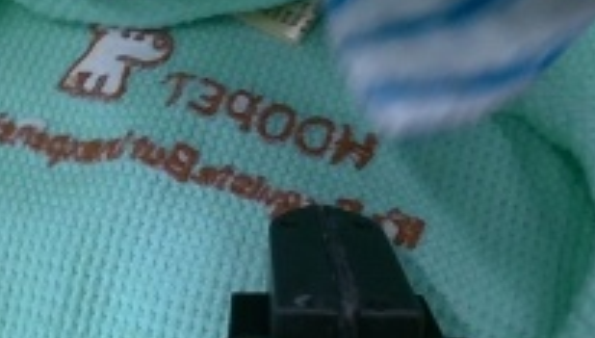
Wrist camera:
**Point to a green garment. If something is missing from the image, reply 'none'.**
x=79, y=241

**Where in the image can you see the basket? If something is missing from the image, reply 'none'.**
none

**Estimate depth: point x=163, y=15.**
I'd estimate 13.8 cm.

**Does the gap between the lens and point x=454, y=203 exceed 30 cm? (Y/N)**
N

